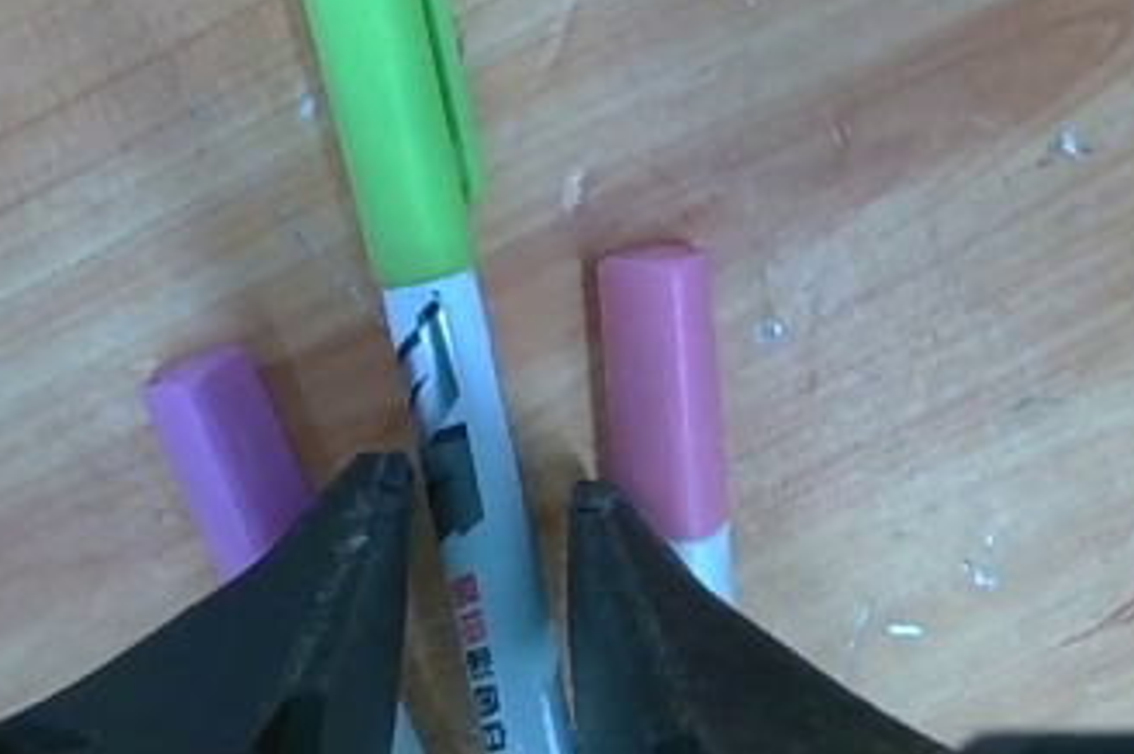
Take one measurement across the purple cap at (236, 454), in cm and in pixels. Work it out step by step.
Actual size ≈ 1.2 cm
Edges: (176, 482), (283, 433)
Apparent size = √((283 − 176)² + (482 − 433)²) = 118 px
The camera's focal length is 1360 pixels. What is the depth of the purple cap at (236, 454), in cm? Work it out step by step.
Depth = focal length × actual size ÷ apparent size = 1360 × 1.2 ÷ 118 = 13.8 cm
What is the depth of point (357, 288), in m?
0.15
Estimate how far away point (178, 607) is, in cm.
15.2
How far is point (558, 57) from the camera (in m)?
0.14
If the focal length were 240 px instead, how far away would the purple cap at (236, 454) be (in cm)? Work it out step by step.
Depth = focal length × actual size ÷ apparent size = 240 × 1.2 ÷ 118 = 2.4 cm
